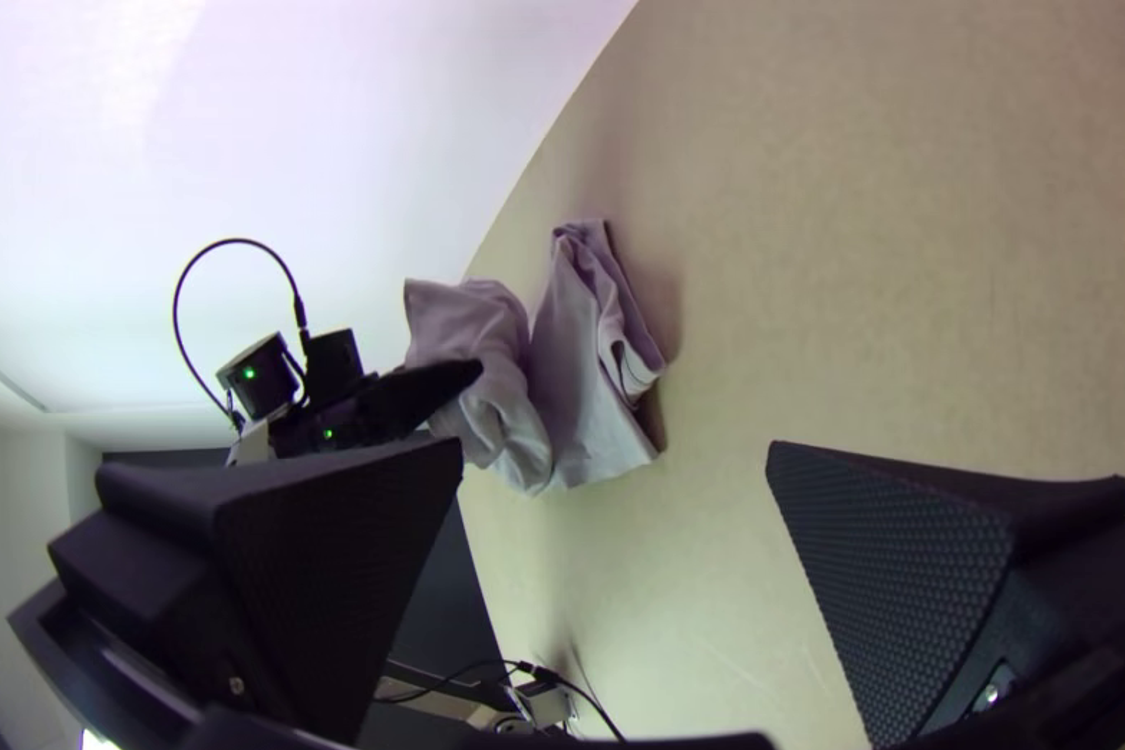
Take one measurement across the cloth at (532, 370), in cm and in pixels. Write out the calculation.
Actual span ≈ 16.5 cm
Edges: (456, 398), (647, 330)
Apparent span = √((647 - 456)² + (398 - 330)²) = 203 px
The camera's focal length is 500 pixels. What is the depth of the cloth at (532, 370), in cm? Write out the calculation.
Depth = focal length × actual span / apparent span = 500 × 16.5 / 203 = 40.6 cm
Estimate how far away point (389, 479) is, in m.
0.08
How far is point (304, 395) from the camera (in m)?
0.34
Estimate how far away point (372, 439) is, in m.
0.34
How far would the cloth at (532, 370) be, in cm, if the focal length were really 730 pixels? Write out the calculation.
Depth = focal length × actual span / apparent span = 730 × 16.5 / 203 = 59.3 cm
